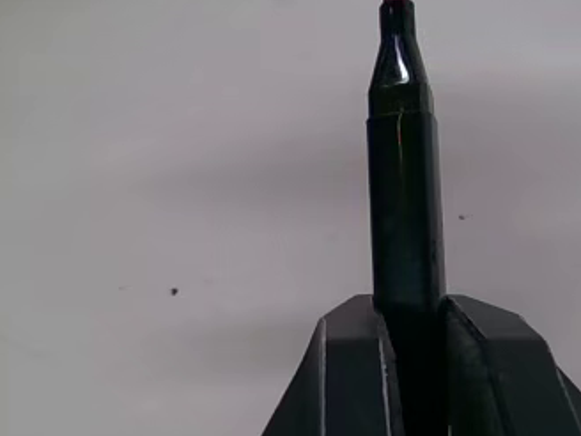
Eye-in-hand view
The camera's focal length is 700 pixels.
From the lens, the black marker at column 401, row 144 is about four inches away.
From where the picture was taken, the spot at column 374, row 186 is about four inches away.
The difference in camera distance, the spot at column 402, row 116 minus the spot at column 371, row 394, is one inch.
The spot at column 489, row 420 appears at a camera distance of three inches.
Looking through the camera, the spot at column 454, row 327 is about three inches away.
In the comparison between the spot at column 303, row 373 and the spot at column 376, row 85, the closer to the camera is the spot at column 303, row 373.
